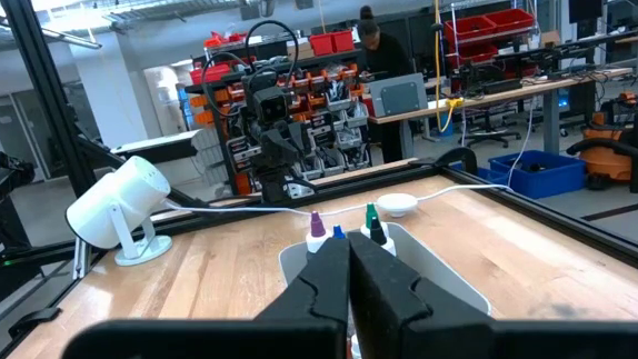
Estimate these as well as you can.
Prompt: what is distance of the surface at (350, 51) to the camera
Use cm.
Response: 218.6 cm

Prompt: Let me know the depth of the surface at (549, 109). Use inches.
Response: 105.6 in

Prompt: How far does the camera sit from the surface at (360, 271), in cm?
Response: 8.2 cm

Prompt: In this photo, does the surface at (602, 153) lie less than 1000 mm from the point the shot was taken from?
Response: No

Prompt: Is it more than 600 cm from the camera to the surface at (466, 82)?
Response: No

